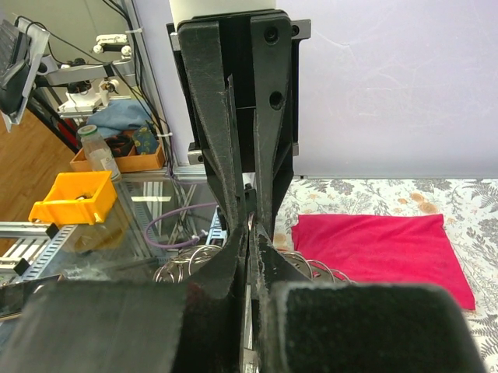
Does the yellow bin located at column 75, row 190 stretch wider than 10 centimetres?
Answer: yes
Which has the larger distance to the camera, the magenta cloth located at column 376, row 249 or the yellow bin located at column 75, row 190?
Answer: the yellow bin
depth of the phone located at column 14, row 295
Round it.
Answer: approx. 58 centimetres
